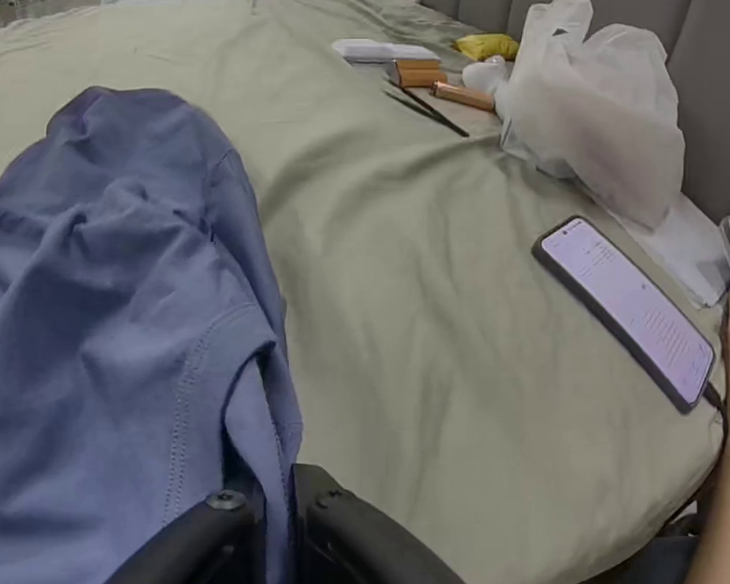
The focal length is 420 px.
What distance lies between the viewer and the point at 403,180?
1.034 ft

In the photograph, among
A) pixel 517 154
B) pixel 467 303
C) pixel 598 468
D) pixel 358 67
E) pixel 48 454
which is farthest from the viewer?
pixel 358 67

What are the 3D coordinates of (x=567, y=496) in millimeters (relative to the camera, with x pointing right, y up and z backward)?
(103, -98, -178)

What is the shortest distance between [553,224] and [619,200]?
8.8 cm

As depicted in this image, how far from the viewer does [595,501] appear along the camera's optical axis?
0.580ft

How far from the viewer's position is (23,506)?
0.106m

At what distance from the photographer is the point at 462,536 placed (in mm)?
159

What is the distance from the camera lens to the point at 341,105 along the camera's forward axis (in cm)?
38.8

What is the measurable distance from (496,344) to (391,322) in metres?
0.062

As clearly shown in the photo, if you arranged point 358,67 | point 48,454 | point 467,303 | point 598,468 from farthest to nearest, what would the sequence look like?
point 358,67
point 467,303
point 598,468
point 48,454

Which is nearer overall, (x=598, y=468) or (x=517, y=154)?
(x=598, y=468)

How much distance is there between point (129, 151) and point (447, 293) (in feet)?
0.724

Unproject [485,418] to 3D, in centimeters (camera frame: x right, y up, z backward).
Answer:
(6.1, -6.2, -19.9)

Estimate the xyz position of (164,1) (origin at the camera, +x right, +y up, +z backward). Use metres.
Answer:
(-0.412, 0.649, -0.702)

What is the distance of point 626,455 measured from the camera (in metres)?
0.197

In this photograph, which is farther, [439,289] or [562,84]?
[562,84]

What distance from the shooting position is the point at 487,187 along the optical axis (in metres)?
0.334

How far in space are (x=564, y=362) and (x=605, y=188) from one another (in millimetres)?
196

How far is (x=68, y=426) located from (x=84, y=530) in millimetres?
43

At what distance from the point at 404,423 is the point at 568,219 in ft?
0.764

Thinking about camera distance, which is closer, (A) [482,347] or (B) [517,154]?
(A) [482,347]

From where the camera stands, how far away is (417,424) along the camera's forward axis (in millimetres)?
190

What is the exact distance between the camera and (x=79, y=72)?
1.310 feet
